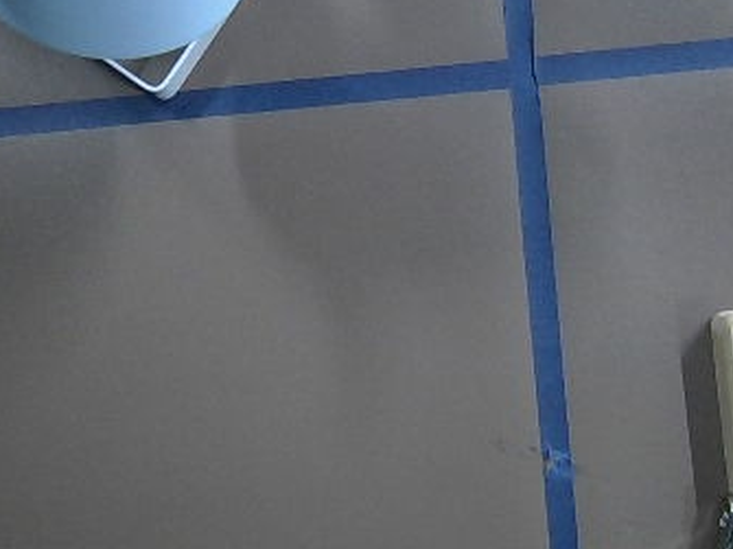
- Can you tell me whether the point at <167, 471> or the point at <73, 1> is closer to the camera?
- The point at <73, 1>
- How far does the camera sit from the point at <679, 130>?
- Roughly 34.7 centimetres
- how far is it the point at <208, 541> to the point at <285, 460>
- Roughly 3.8 centimetres
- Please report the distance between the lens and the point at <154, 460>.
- Roughly 34.0 centimetres
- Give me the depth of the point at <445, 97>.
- Roughly 34.8 centimetres
